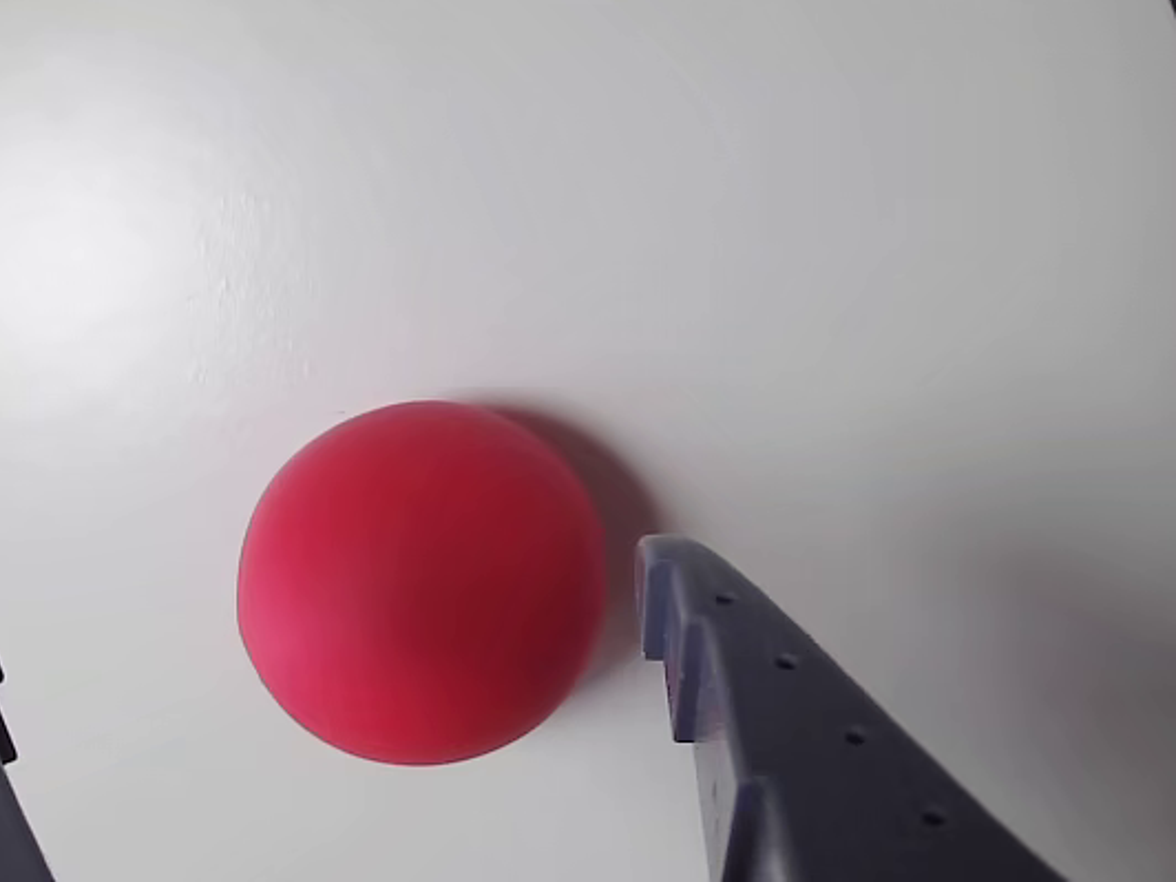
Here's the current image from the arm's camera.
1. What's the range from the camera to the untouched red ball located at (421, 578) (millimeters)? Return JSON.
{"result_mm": 175}
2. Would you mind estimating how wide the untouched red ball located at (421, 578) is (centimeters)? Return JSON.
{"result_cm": 5.9}
